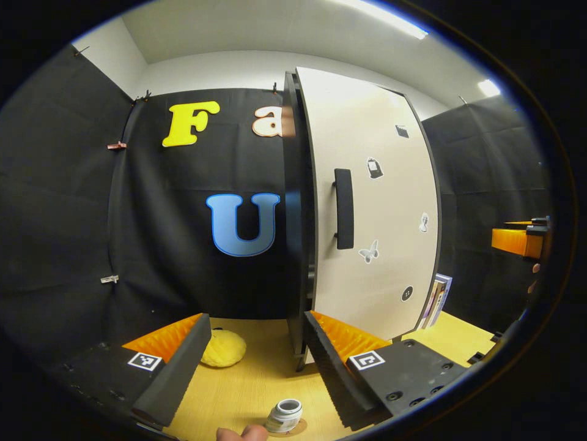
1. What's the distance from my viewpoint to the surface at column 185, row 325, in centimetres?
10.6 centimetres.
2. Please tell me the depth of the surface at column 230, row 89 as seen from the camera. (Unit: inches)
31.1 inches.
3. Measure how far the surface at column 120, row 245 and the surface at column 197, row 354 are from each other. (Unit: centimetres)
86.1 centimetres.
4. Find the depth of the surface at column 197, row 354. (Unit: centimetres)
8.9 centimetres.
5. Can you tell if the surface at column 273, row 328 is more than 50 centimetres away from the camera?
Yep.
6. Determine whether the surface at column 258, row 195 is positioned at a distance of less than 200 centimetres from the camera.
Yep.
